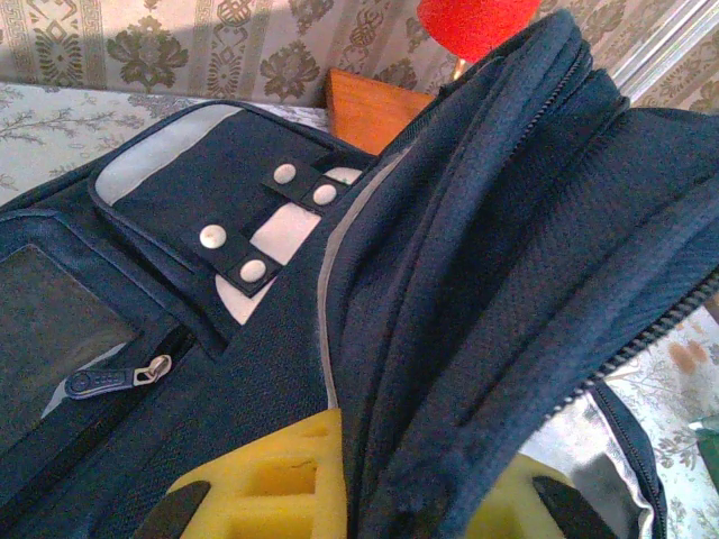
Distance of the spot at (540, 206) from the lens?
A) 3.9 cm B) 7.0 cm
B

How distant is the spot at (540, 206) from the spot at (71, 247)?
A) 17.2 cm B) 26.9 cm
B

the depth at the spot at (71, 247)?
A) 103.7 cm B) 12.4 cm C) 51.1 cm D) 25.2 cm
D

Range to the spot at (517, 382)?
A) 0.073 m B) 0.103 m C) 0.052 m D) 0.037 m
C

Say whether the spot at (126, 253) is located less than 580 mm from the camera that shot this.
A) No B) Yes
B

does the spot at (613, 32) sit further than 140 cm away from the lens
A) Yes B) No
B

